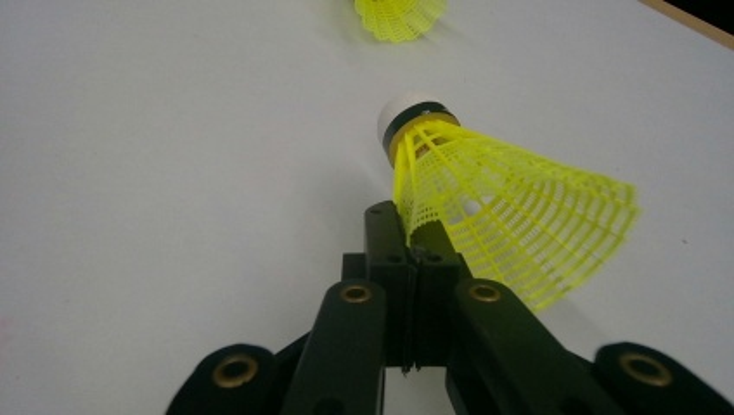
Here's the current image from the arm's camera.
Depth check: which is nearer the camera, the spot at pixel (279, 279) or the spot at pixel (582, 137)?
spot at pixel (279, 279)
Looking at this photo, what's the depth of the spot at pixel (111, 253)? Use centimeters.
13.3
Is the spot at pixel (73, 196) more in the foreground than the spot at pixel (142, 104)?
Yep.
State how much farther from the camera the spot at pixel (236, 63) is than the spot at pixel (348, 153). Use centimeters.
2.8
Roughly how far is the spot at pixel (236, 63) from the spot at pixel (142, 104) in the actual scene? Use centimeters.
5.4
